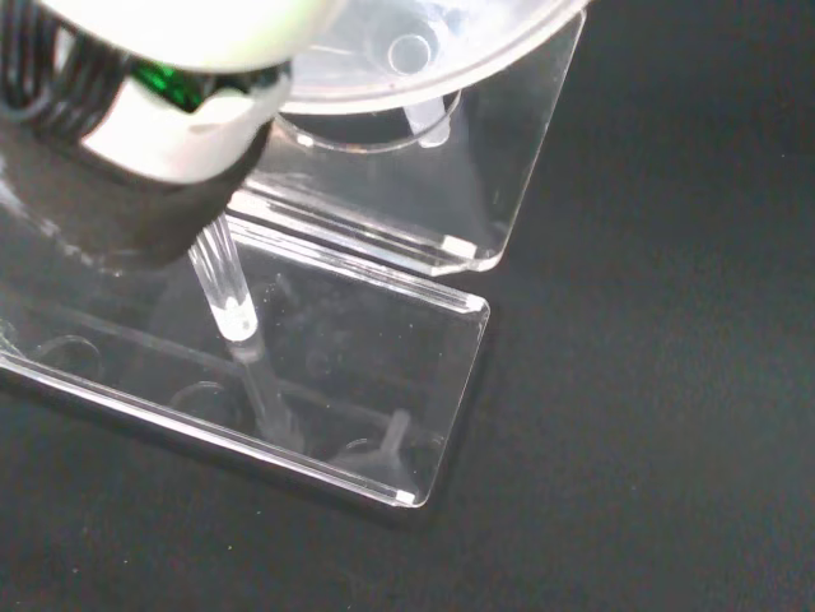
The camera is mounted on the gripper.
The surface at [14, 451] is 0.0 centimetres above the table.
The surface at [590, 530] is 0.0 centimetres above the table.
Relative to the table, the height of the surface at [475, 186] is 17.7 centimetres.
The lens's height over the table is 30.8 centimetres.
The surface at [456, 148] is 17.8 centimetres above the table.
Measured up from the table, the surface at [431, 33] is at 19.7 centimetres.
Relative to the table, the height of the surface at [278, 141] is 17.7 centimetres.
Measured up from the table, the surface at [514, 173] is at 17.8 centimetres.
